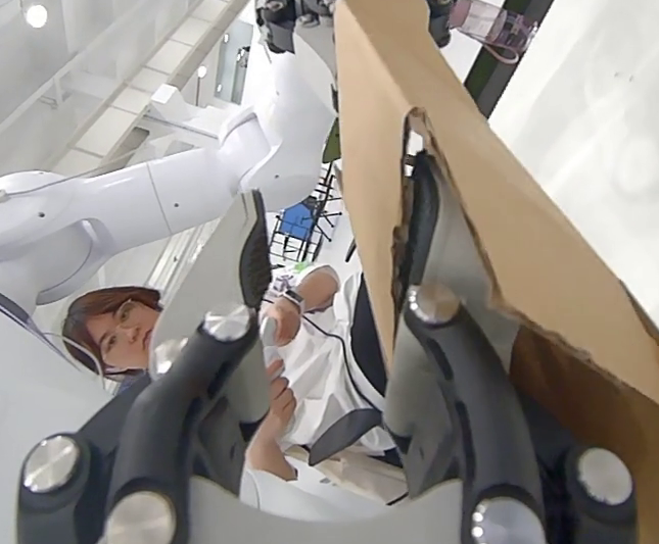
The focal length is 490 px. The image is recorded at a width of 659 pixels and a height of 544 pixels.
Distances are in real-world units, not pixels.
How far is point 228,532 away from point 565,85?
18.10 inches

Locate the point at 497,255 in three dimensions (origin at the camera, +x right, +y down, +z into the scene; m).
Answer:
(0.028, -0.003, 0.080)

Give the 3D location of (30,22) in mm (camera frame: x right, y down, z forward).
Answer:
(-2981, -2442, 4473)

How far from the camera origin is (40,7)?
4.480m

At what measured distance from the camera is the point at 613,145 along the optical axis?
0.327m

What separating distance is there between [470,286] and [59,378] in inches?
17.27

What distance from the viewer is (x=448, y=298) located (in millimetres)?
90

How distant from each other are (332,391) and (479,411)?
0.901m

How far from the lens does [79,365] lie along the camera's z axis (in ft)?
1.582

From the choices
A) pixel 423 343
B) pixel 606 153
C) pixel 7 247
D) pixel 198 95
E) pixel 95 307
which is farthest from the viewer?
pixel 198 95

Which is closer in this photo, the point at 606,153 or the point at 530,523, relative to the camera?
the point at 530,523

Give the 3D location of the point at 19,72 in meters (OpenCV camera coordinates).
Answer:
(-3.115, -1.978, 4.624)

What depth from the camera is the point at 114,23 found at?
535.4cm

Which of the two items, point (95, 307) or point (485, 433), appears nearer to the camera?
point (485, 433)

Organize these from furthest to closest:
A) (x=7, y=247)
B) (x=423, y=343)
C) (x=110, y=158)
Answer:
(x=110, y=158) → (x=7, y=247) → (x=423, y=343)

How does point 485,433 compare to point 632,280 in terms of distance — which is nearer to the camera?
point 485,433

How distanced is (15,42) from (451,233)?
5.776 meters

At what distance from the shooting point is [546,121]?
43.6 cm

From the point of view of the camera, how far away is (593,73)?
366 millimetres

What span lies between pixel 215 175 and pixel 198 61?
6212 millimetres

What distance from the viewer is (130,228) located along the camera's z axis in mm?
534

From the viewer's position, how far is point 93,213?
1.693 ft
